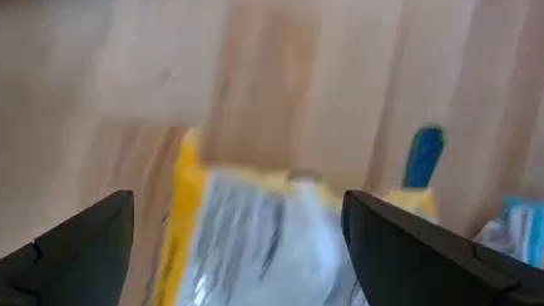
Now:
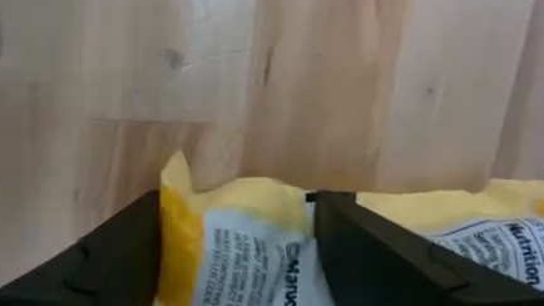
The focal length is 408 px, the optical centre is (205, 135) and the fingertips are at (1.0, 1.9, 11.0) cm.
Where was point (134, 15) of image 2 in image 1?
[142, 46]
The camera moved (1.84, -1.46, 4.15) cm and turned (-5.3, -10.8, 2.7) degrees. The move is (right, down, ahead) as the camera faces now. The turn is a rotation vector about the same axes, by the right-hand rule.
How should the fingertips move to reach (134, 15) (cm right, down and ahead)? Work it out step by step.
Same point in image 1: (142, 46)
Lens distortion: small
Corrected for the turn = (142, 46) rotated by (5.3, 10.8, -2.7) degrees = (214, 8)
Shift in x = 214 - 134 = 80 px
Pixels from centre = 214 - 205 = 9 px
Depth = (focal length × move right - pixels from centre × move ahead) / shift = (408 × 1.84 - 9 × 4.15) / 80 = (750.72 - 37.35) / 80 = 713.37 / 80 = 8.9 cm
Right of the camera = (x - centre x) × depth / focal length = (134 - 205) × 8.9 / 408 = -1.5 cm
Down from the camera = (y - centre y) × depth / focal length = (15 - 135) × 8.9 / 408 = -2.6 cm
From the fingertips = (right, down, depth) - fingertips = (-1.5, -2.6, 8.9) - (1.0, 1.9, 11.0) = (-2.5, -4.5, -2.1) cm
Is that point where the fingertips would close? no
